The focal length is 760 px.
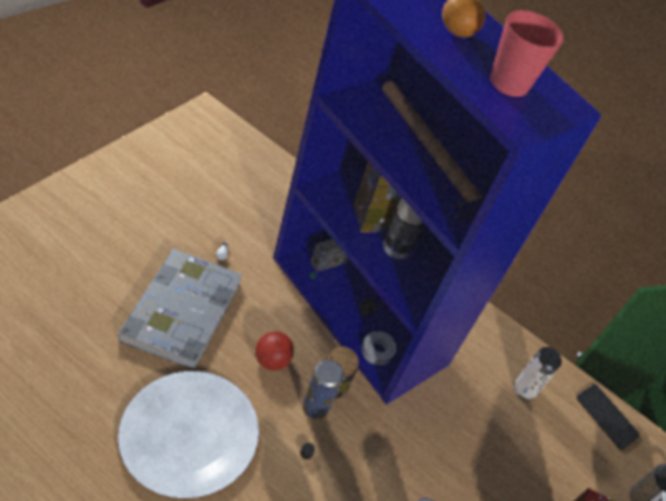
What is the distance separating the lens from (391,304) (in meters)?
1.36

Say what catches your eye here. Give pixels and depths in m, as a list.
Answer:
- can (537, 372): 1.497 m

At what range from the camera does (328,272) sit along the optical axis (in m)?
1.66

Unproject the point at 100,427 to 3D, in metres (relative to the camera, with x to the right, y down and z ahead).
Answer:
(-0.395, 0.301, 1.377)

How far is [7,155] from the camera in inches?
106.85

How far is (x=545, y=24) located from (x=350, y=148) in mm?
561

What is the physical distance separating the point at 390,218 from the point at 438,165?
195 millimetres

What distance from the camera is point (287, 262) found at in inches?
65.19

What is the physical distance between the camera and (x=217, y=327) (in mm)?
1543

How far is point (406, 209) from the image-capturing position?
1.33 metres

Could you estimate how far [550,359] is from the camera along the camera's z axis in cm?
148.5

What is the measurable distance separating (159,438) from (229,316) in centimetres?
28.5

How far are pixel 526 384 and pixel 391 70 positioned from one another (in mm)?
685

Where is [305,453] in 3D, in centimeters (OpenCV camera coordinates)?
(-4.5, 36.1, 139.3)

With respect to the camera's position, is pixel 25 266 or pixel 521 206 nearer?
pixel 521 206

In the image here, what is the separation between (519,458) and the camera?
1.49 meters
